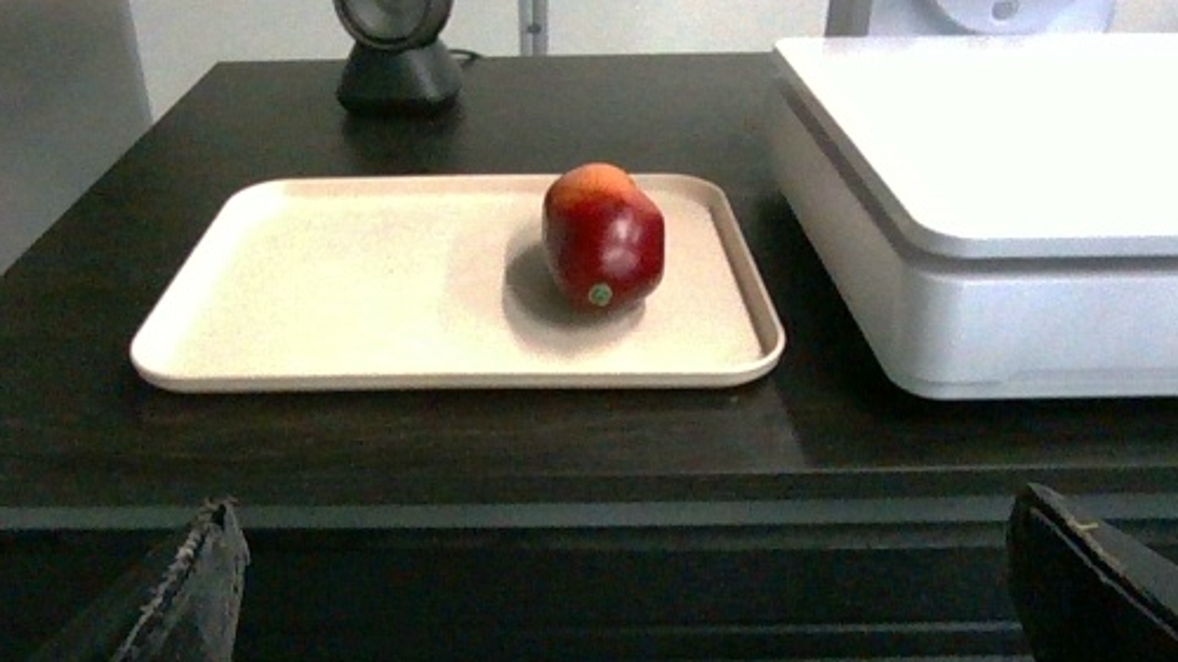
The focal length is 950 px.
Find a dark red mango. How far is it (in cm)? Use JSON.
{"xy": [606, 234], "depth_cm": 44.4}
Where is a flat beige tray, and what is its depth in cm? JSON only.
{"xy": [352, 298], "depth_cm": 49.4}
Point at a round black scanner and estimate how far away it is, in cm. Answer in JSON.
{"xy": [399, 22], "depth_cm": 72.0}
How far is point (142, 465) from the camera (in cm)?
38.3
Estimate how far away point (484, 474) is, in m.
0.375
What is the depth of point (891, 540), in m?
0.377
